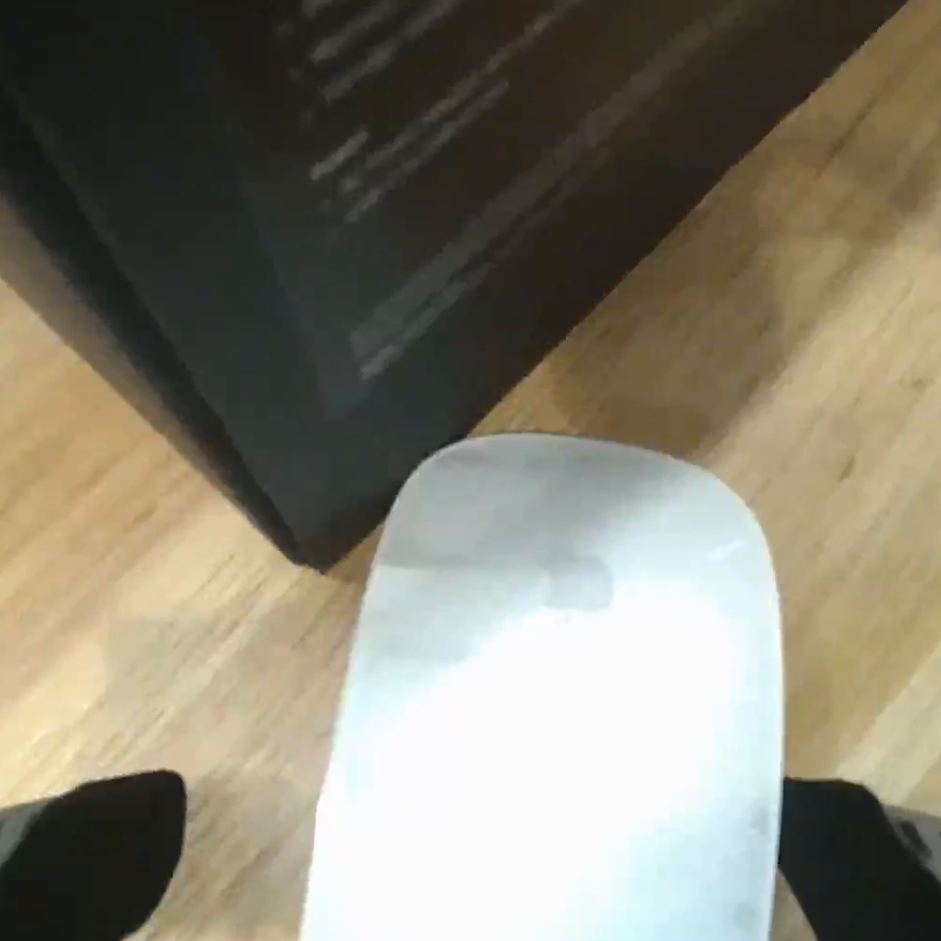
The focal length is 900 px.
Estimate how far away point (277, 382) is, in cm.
8.0
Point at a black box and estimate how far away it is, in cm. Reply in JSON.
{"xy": [316, 9], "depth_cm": 5.0}
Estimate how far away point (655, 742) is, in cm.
11.1
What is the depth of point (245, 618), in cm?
13.6
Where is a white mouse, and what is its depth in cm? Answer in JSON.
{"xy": [538, 896], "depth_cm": 10.7}
